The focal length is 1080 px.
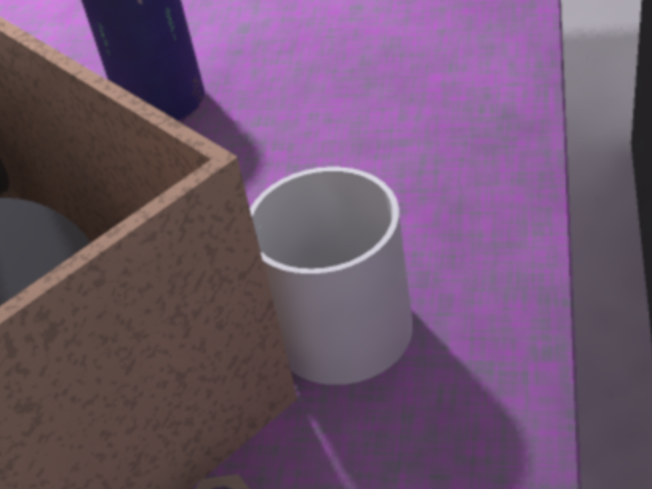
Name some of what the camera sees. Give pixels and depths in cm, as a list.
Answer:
- mug (344, 301): 53.8 cm
- can (141, 23): 70.9 cm

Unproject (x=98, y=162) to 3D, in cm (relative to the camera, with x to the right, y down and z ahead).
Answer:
(-12.3, -4.4, 57.4)

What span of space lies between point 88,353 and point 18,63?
0.671ft

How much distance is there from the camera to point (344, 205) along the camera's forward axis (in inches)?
23.36

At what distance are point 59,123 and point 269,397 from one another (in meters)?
0.189

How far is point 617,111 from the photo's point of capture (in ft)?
5.646

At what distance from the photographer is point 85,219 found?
65.2 centimetres

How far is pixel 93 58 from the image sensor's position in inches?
33.64

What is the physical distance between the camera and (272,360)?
54.8cm

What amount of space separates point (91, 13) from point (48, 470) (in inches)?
13.99

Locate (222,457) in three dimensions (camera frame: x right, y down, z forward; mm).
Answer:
(-53, 111, 555)

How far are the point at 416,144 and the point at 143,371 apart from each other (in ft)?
0.999

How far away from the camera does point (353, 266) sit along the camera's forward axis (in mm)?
525

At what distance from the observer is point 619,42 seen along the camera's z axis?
1.850 metres

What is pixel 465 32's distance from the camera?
805 mm
